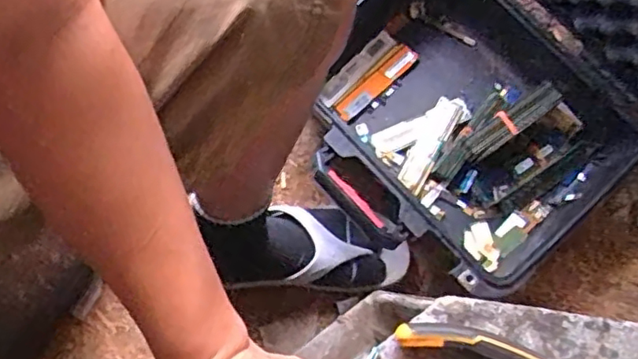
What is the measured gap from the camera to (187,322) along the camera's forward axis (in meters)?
0.341

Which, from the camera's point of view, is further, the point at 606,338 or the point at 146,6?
the point at 606,338

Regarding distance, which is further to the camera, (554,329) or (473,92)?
(473,92)

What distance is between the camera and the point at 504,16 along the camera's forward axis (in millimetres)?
758

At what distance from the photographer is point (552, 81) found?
74.6cm

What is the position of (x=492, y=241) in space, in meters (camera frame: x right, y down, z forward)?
(0.213, 0.076, 0.755)

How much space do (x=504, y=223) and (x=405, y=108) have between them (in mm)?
191

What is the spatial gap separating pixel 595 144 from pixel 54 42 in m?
0.648

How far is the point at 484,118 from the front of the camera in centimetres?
76.6

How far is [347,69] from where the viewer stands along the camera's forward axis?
0.810 m

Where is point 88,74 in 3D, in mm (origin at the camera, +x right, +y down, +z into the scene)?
(-110, -50, 294)

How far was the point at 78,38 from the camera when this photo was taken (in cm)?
28.6

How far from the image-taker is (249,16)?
333 millimetres

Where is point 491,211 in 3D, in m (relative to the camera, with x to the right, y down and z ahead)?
(0.211, 0.039, 0.757)

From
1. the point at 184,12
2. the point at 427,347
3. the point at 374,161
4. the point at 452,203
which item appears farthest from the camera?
the point at 452,203

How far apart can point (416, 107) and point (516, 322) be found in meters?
0.450

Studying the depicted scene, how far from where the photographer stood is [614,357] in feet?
1.253

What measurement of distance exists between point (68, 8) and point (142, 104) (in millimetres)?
63

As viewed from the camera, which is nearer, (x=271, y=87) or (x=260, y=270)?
(x=271, y=87)

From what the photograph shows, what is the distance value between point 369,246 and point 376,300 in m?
0.062

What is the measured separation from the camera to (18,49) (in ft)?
0.903

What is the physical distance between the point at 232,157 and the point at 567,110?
19.47 inches

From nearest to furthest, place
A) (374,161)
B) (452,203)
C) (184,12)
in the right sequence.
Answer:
1. (184,12)
2. (374,161)
3. (452,203)
